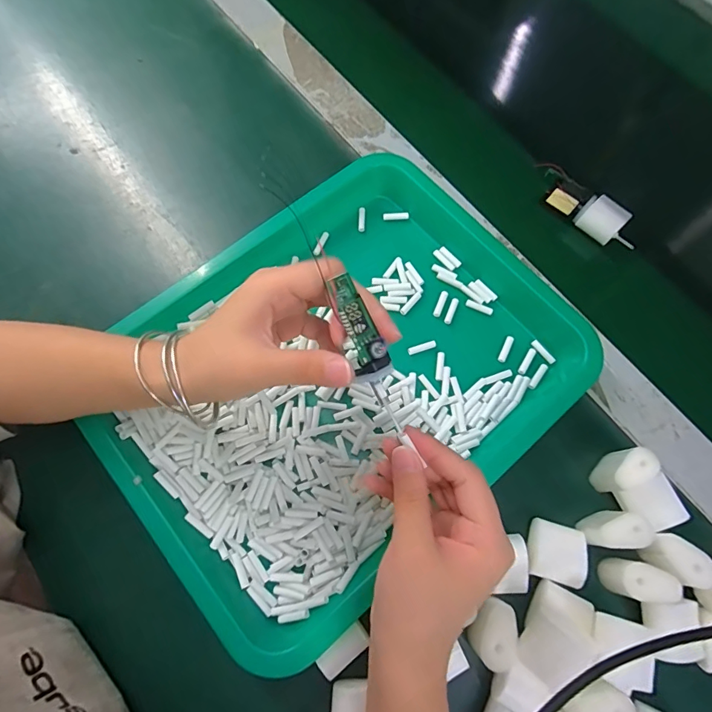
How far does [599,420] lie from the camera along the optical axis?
0.33 meters

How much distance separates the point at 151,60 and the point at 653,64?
0.91 metres

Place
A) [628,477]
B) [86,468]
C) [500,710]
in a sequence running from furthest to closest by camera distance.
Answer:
1. [86,468]
2. [628,477]
3. [500,710]

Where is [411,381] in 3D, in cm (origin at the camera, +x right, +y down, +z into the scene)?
(4.3, 1.9, 33.1)

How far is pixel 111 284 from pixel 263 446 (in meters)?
0.20

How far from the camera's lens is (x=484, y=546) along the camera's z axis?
0.682 ft

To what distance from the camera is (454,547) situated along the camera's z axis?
211 mm

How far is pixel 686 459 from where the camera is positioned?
0.33 m

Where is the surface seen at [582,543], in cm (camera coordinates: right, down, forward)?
(15.4, 12.7, 29.0)

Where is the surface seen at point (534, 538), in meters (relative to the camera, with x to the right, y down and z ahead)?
(0.123, 0.126, 0.295)

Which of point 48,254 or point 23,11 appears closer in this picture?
point 48,254

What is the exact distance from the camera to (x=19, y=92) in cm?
42.4

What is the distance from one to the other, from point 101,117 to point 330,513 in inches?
16.65

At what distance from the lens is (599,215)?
38.6 cm

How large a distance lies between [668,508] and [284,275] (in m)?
0.30

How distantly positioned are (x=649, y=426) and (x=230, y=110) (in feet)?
1.55

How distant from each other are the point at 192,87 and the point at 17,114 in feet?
0.55

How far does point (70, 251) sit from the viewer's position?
1.212 feet

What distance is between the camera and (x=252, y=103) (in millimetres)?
427

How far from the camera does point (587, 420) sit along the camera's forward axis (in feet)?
1.10

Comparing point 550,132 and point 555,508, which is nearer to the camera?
point 555,508

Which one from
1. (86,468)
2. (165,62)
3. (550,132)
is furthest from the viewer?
(550,132)

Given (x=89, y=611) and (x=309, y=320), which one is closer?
(x=309, y=320)
